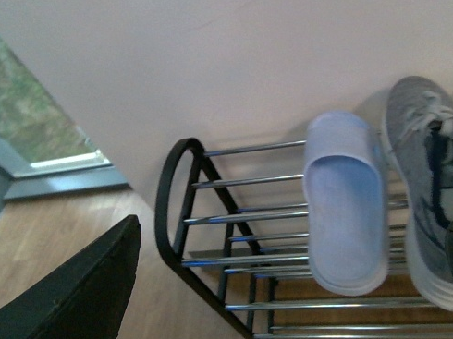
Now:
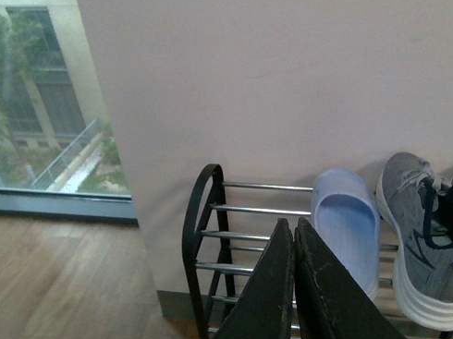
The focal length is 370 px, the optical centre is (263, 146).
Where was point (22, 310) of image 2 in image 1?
hidden
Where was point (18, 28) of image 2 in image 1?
out of view
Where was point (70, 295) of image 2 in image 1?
hidden
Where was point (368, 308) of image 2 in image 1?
on the gripper
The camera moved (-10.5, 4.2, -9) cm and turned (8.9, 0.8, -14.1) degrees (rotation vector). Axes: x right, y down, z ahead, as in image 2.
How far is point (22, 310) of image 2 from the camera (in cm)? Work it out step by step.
In image 1: hidden, so can't triangulate
Depth by eye ~ 109.0 cm
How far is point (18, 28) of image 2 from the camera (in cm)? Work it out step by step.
In image 1: out of view, so can't triangulate
Depth by eye ~ 111.1 cm
